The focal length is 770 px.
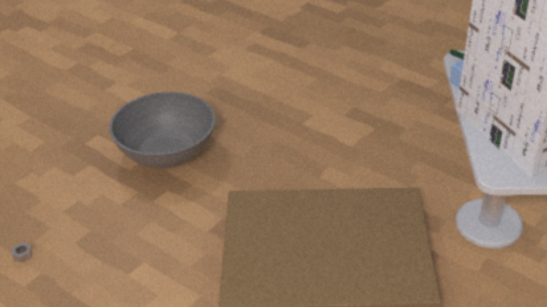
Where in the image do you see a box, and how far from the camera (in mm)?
[543, 44], 537 mm

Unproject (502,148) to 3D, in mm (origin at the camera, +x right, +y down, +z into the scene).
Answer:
(189, -4, 621)

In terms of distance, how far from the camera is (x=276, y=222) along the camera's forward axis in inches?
28.88

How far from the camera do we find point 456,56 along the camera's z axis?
0.73 m

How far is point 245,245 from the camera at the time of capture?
71.3cm

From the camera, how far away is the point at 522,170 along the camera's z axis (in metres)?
0.60

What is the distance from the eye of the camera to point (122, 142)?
844 millimetres

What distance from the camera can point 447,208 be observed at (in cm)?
77.8

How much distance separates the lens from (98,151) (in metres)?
0.87

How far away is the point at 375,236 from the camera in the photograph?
0.71 meters

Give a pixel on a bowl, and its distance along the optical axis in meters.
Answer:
(163, 129), 0.883 meters
